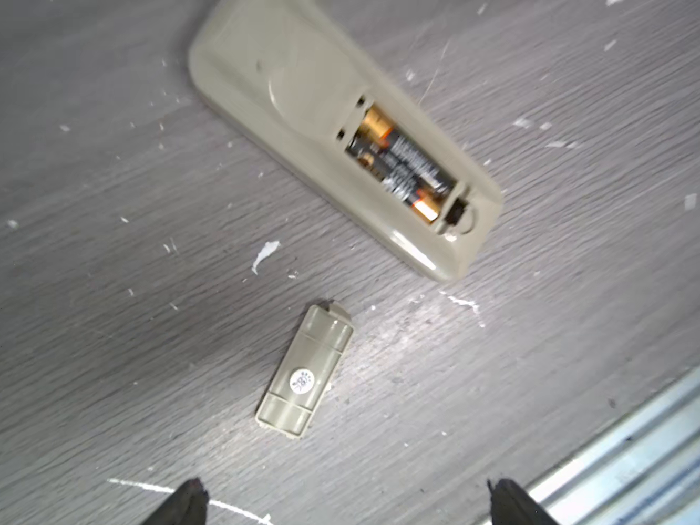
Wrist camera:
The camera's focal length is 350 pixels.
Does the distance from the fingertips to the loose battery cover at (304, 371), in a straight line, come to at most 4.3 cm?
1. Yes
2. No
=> 2
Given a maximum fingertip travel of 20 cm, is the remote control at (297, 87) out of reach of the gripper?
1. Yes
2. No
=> 2
